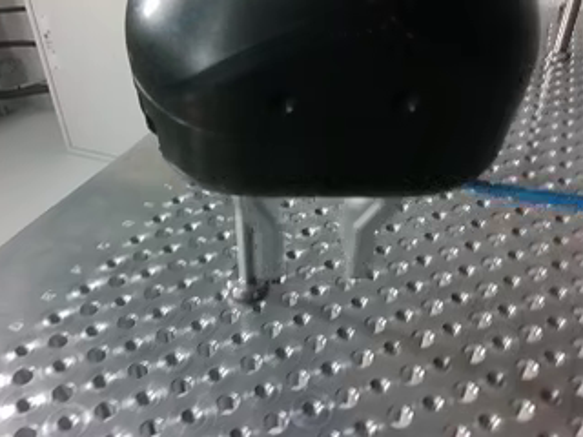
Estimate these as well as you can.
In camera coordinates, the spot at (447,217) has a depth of 30.4 centimeters.
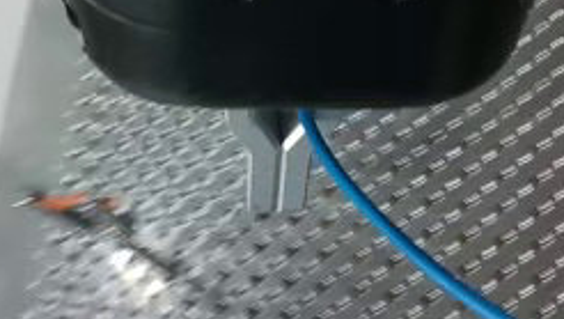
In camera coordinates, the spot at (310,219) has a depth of 43.1 centimeters.
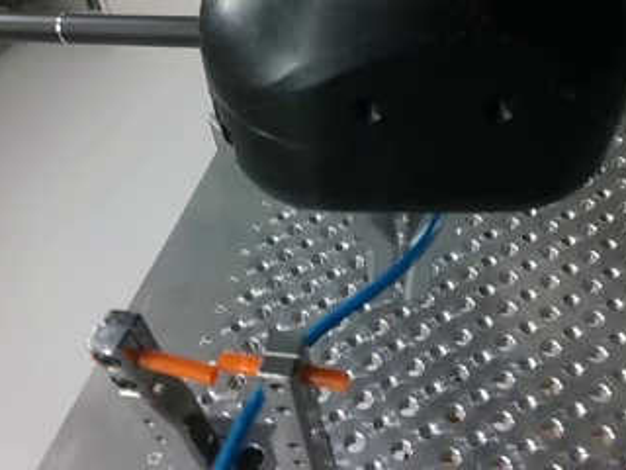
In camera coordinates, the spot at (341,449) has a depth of 24.8 centimeters.
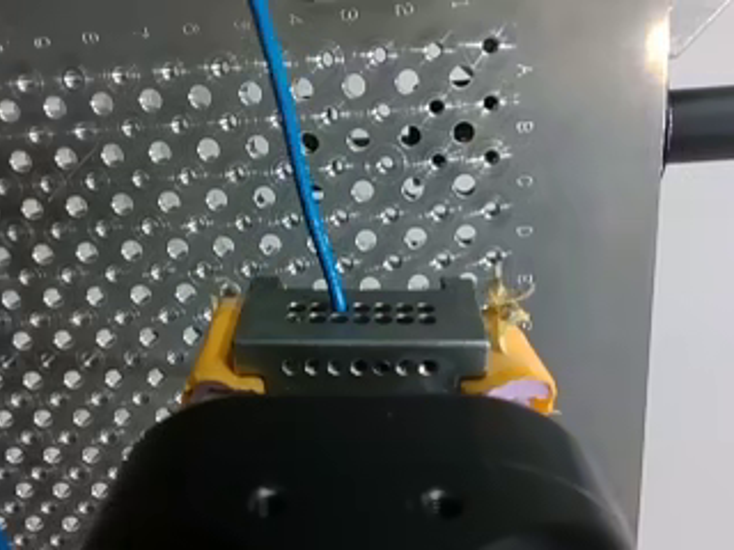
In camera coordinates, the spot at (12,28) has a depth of 26.7 centimeters.
